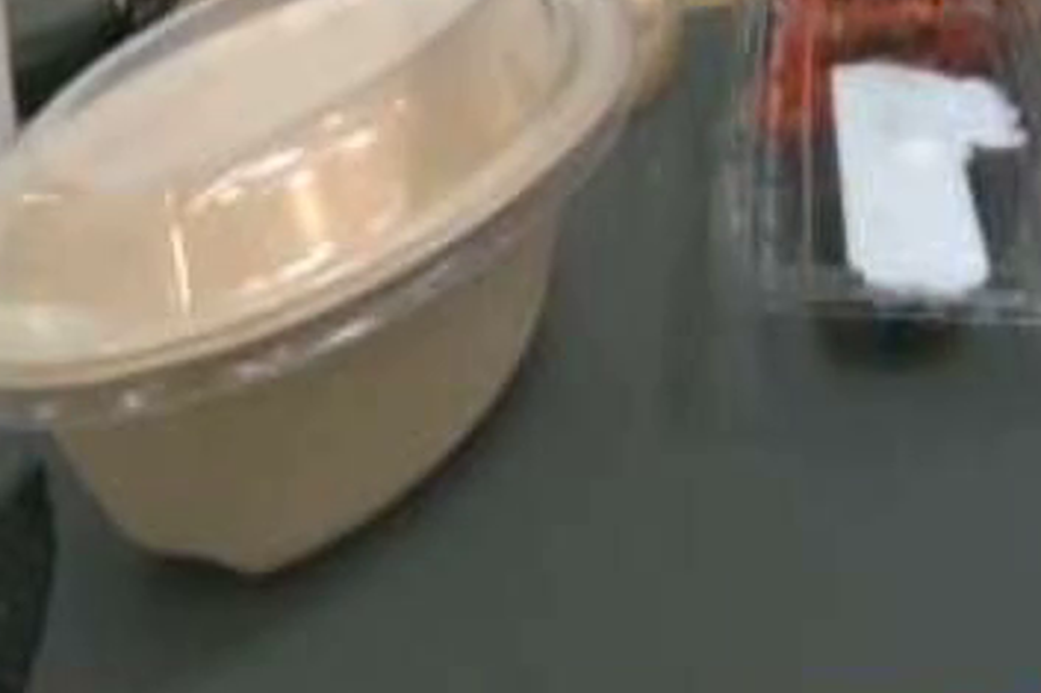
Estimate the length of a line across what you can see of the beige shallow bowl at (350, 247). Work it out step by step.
True size ≈ 12.9 cm
Opposite edges: (96, 70), (517, 363)
Size in pixels = √((517 − 96)² + (363 − 70)²) = 513 px
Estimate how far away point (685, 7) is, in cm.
62.4
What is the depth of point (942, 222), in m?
0.358
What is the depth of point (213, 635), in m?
0.312
